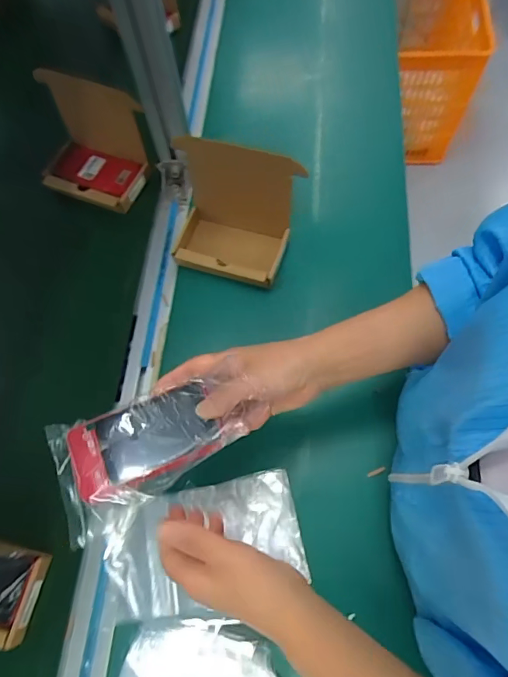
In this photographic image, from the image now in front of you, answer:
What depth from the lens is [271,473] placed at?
1.521 ft

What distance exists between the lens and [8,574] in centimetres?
44.4

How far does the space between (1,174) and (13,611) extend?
0.642 metres

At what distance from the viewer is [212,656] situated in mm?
400

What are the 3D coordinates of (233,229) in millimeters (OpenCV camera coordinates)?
(-28, -149, 596)

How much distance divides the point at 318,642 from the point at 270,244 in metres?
0.446

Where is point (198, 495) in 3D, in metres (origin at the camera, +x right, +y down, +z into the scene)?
(-0.058, 0.163, 0.454)

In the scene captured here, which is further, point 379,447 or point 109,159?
point 109,159

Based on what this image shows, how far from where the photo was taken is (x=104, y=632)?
0.419 meters

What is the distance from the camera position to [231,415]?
1.168ft

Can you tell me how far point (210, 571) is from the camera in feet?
1.034

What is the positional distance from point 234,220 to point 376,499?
383 millimetres

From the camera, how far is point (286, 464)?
0.467m

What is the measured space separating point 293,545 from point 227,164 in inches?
16.48

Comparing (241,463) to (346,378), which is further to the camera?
(241,463)

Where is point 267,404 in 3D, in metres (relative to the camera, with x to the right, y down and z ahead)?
(0.011, 0.054, 0.359)

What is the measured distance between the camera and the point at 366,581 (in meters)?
0.417

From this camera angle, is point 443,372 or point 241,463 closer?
point 443,372

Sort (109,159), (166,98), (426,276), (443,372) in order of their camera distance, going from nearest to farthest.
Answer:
1. (443,372)
2. (426,276)
3. (166,98)
4. (109,159)

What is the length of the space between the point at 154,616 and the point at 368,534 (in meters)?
0.219

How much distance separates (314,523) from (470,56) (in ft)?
5.230

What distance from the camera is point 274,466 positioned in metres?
0.467

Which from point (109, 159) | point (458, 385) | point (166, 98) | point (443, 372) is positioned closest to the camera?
point (458, 385)
